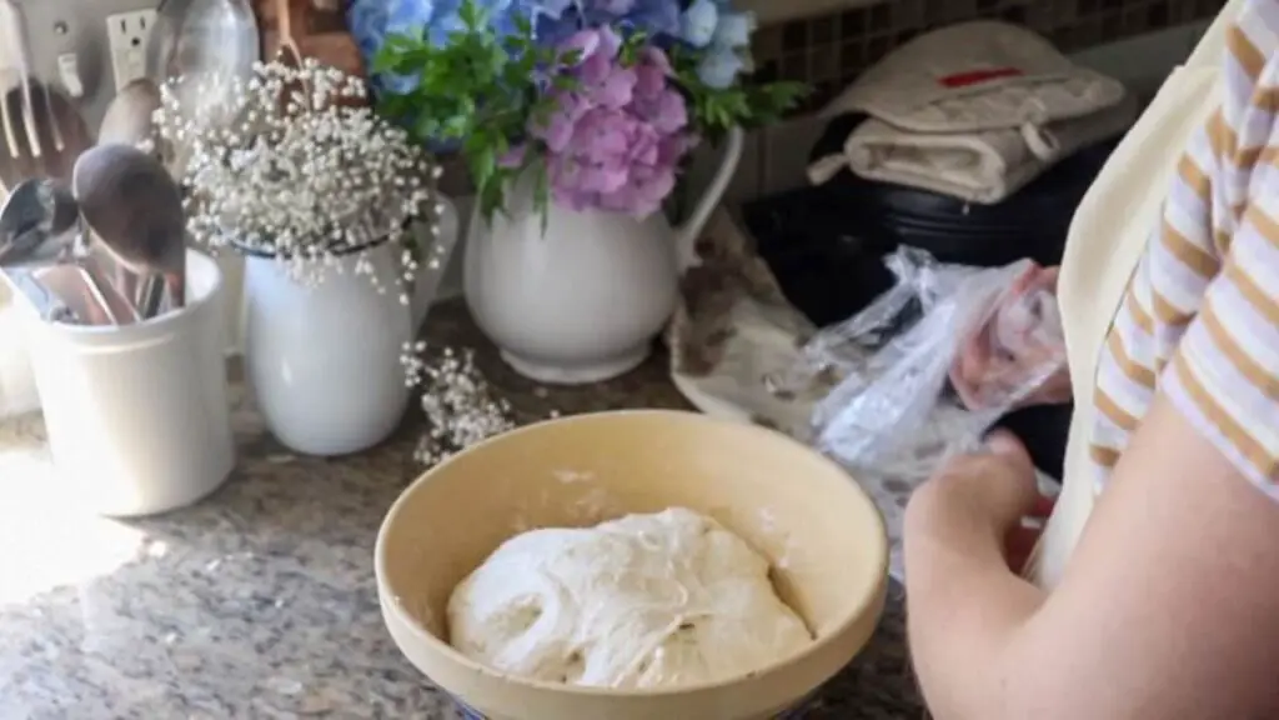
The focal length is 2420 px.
Estimate how far from the lens the flower arrangement at (299, 168) is.

1.47m

how wide the plastic bag is?

0.18m

For this image, determine the depth of the metal ladle at (135, 213).

1.42m

Measure the folded cloth at (972, 111) for me, longest side.

0.24m

What is the length of the ball of dough at its widest or tallest, whichever is longer?

0.19m

